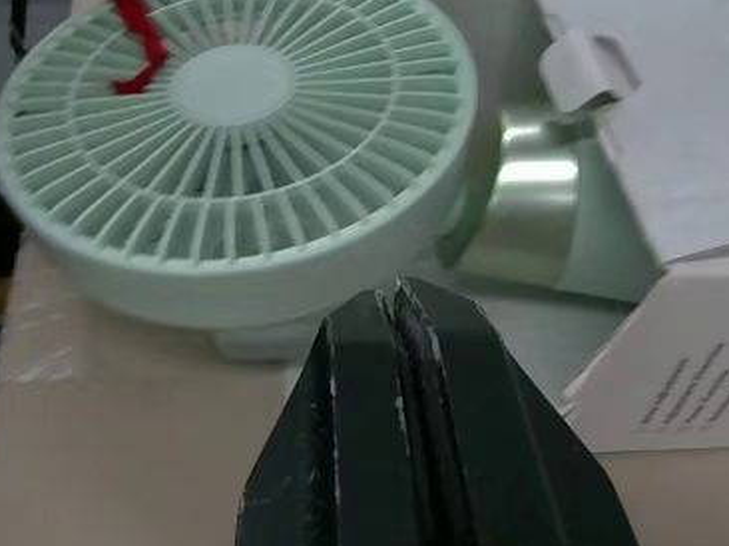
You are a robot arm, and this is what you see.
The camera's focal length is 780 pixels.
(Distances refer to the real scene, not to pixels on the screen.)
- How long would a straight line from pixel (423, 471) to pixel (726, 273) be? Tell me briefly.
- About 5.0 inches apart.
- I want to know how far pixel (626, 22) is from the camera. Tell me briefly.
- 9.0 inches, roughly.
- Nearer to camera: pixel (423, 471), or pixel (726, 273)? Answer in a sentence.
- Pixel (423, 471) is closer.
